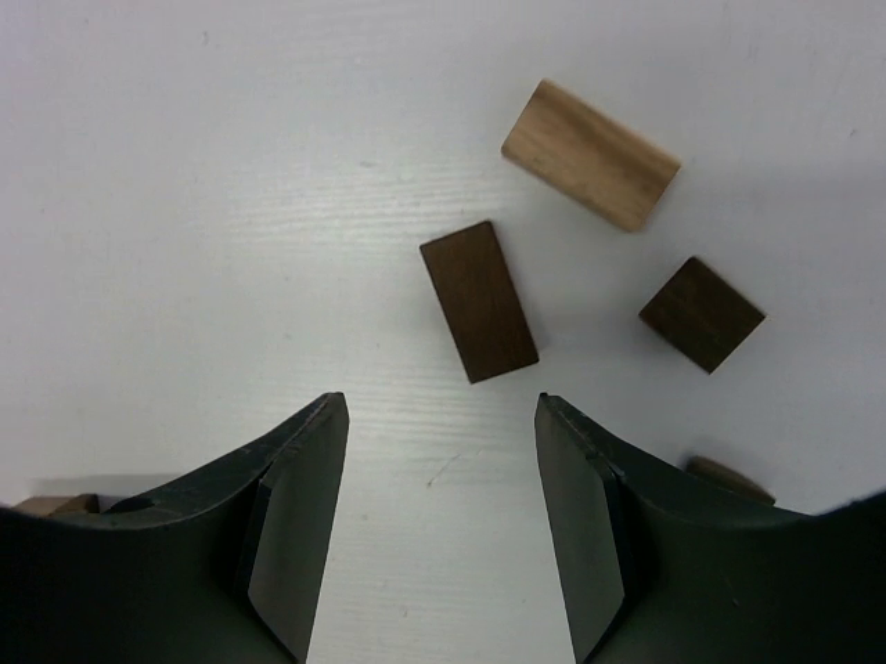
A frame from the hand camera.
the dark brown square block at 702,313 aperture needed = 3.6cm.
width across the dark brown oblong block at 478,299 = 2.9cm.
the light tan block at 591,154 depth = 19.7cm.
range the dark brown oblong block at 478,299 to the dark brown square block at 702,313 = 8.3cm.
